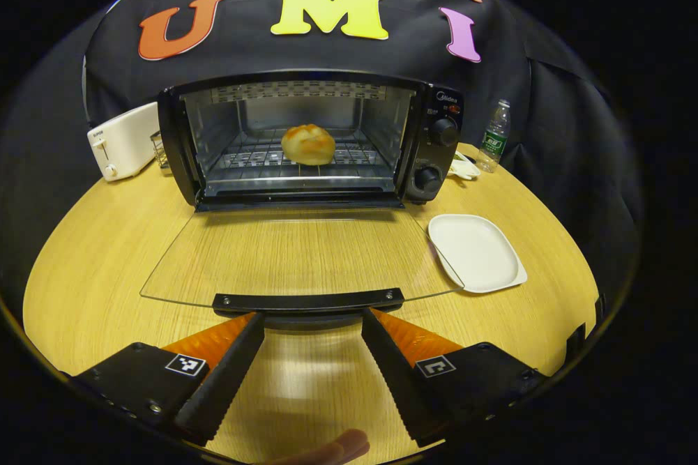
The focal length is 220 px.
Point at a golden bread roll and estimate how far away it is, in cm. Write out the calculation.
Position in the image: (308, 143)
Opposite edges: (281, 145), (335, 145)
Size in pixels = 335 - 281 = 54 px
Real size ~ 6.5 cm
Depth = focal length * real size / size in pixels = 220 * 6.5 / 54 = 26.5 cm
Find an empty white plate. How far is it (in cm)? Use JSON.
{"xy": [478, 252], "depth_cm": 22.3}
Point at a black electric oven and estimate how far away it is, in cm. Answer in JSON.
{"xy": [432, 144], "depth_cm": 20.6}
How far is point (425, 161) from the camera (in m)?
0.222
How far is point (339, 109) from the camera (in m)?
0.360
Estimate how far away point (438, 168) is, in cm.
22.6
